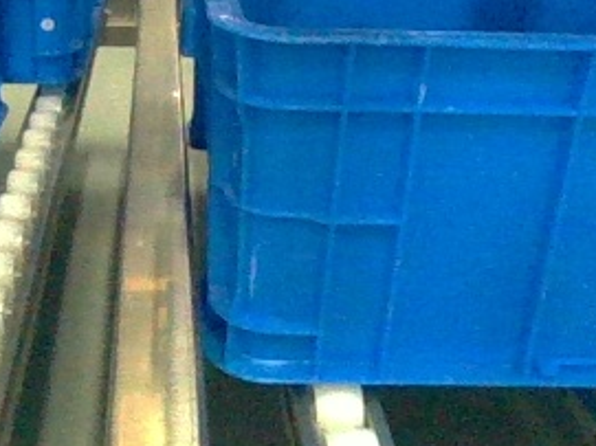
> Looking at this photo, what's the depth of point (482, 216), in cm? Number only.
36
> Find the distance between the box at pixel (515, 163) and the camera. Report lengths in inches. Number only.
14
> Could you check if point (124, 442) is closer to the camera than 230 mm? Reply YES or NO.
NO.
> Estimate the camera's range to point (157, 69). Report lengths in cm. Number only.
73
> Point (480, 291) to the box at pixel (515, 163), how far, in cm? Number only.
6
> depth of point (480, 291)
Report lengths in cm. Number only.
38
